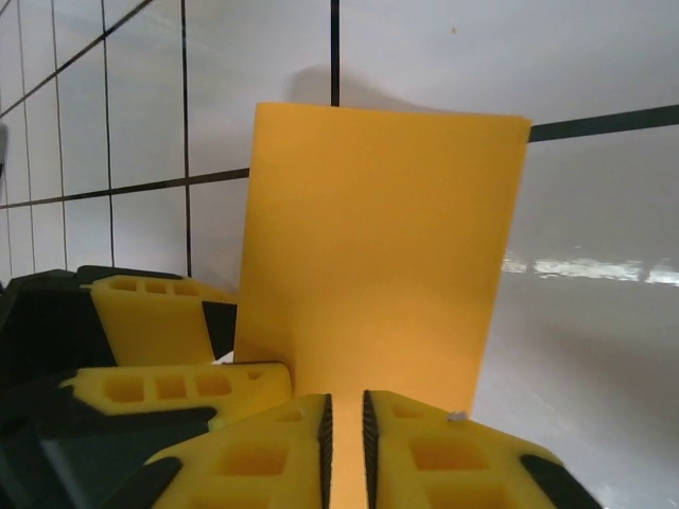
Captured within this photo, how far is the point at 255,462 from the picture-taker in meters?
0.071

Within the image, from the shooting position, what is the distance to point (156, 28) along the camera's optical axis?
221 mm

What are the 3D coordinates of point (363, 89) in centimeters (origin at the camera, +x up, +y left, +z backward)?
(5.4, -0.8, -13.4)

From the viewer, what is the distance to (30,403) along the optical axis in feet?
0.324

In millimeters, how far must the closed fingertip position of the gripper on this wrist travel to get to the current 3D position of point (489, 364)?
43

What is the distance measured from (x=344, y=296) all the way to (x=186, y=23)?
162 millimetres

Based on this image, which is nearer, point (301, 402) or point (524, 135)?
point (301, 402)

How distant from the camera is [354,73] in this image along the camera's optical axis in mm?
136

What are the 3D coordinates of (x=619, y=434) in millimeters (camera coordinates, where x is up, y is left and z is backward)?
(-40, -63, -94)

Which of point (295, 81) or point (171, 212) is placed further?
point (171, 212)

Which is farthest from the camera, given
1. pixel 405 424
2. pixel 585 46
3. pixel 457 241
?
pixel 457 241

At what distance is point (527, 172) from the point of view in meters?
0.103

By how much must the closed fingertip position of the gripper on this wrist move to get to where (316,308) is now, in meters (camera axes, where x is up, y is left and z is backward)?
(0.018, 0.009, -0.046)

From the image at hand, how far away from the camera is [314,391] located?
145mm

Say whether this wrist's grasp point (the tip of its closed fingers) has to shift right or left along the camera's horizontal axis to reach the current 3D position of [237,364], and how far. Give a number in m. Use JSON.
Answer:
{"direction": "left", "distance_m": 0.034}

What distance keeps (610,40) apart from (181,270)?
19.8cm

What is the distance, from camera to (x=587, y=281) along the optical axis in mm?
96

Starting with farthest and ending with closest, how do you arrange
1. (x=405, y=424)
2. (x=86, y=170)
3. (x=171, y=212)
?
(x=86, y=170), (x=171, y=212), (x=405, y=424)

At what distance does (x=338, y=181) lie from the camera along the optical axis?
0.131 metres

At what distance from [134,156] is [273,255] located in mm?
156

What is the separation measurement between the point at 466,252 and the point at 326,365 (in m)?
0.061

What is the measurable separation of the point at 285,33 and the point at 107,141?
6.94 inches

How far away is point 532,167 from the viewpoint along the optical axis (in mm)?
102

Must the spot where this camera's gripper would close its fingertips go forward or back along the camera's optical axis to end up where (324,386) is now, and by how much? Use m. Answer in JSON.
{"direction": "forward", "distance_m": 0.050}

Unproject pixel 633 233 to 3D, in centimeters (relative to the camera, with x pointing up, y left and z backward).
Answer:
(0.5, -6.4, -8.9)

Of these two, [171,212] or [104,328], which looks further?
[171,212]

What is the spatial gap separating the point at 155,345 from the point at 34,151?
33.7 cm
